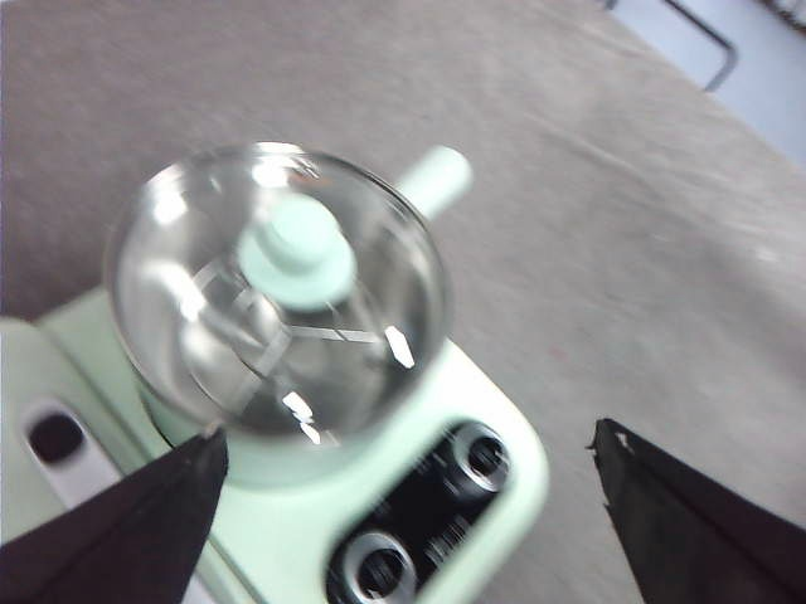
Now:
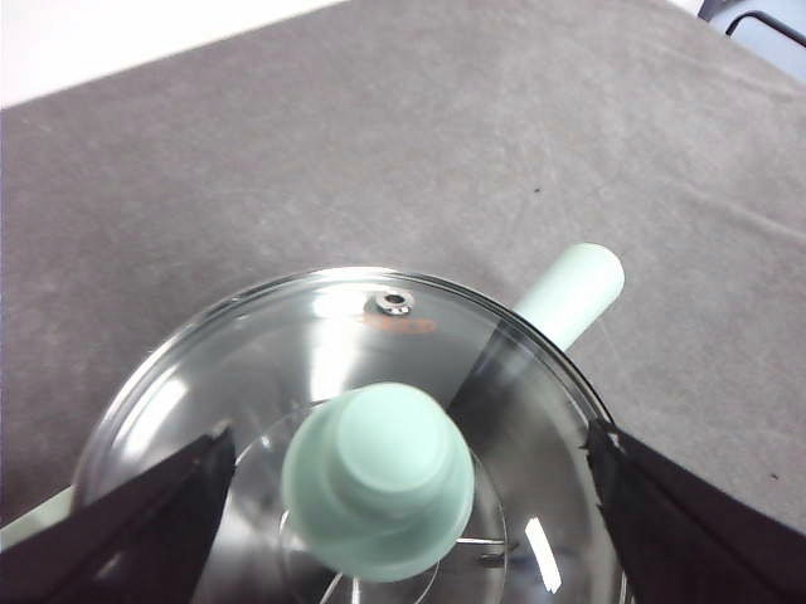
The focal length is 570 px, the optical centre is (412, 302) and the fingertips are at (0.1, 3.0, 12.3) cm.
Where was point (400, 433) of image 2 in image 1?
[308, 226]
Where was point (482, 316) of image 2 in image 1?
[365, 185]
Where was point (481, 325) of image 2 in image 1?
[364, 189]
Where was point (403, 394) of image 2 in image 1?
[312, 208]
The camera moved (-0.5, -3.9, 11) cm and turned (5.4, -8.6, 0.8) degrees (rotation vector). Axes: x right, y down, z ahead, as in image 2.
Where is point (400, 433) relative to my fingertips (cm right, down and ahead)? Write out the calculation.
Match in image 1: (308, 226)
Lens distortion: small
Corrected for the turn = (308, 226) rotated by (-5.4, 8.6, -0.8) degrees = (395, 282)
Shift in y = 282 - 433 = -151 px
Pixels from centre = 282 - 302 = -20 px
Depth = (focal length · move down - pixels from centre · move ahead) / shift = (570 · (-3.9) - (-20) · 11) / (-151) = (-2223 - (-220)) / (-151) = -2003 / (-151) = 13.3 cm
Right of the camera = (x - centre x) · depth / focal length = (400 - 412) · 13.3 / 570 = -0.3 cm
Down from the camera = (y - centre y) · depth / focal length = (433 - 302) · 13.3 / 570 = 3.1 cm
From the fingertips = (right, down, depth) - fingertips = (-0.3, 3.1, 13.3) - (0.1, 3.0, 12.3) = (-0.4, 0.1, 1.0) cm
Would the fingertips close on that exact spot? maybe
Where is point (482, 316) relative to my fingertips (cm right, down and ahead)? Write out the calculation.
Match in image 1: (365, 185)
Lens distortion: small
Corrected for the turn = (365, 185) rotated by (-5.4, 8.6, -0.8) degrees = (450, 240)
Shift in y = 240 - 316 = -76 px
Pixels from centre = 240 - 302 = -62 px
Depth = (focal length · move down - pixels from centre · move ahead) / shift = (570 · (-3.9) - (-62) · 11) / (-76) = (-2223 - (-682)) / (-76) = -1541 / (-76) = 20.3 cm
Right of the camera = (x - centre x) · depth / focal length = (482 - 412) · 20.3 / 570 = 2.5 cm
Down from the camera = (y - centre y) · depth / focal length = (316 - 302) · 20.3 / 570 = 0.5 cm
From the fingertips = (right, down, depth) - fingertips = (2.5, 0.5, 20.3) - (0.1, 3.0, 12.3) = (2.4, -2.5, 8.0) cm
Would the fingertips close on that exact spot? no
